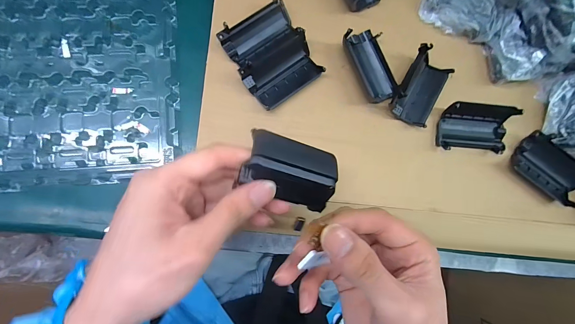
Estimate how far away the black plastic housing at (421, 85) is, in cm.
27.5
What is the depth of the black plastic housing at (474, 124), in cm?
28.0
